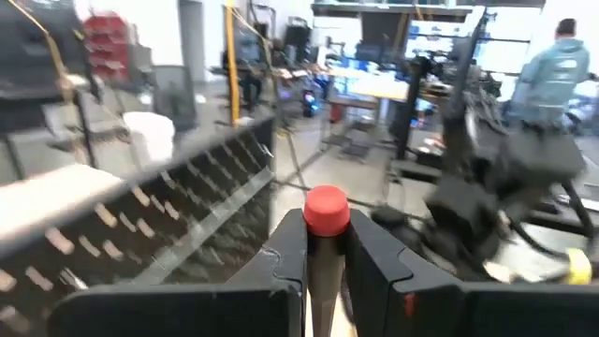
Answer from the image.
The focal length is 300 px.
- Guess how far point x=321, y=272 is from the lens. A rough figure will do. Write numbers in words.
- Ten centimetres
- What's the spatial distance between point x=321, y=272 and point x=64, y=71? A rough figure will do. Write numbers in words.
- Two hundred seventy-five centimetres
- Give me the range from the camera to point x=411, y=107. A rough figure will do. Write numbers in words.
- One hundred fourteen centimetres
- Distance from camera to point x=140, y=80: does it exceed 1000 centimetres? Answer yes or no.
- No
- closest to cam between point x=291, y=24 and point x=64, y=71?
- Point x=64, y=71
- So how far is point x=291, y=24 from point x=245, y=20? A rough figure will do. Write numbers in words.
- Eighty-five centimetres
- Distance of point x=245, y=20 from the lens? A rough figure will do. Write numbers in words.
- Four hundred fifty-five centimetres
- What's the depth to point x=333, y=15? A rough figure will do. Write numbers in words.
- Four hundred ninety-three centimetres
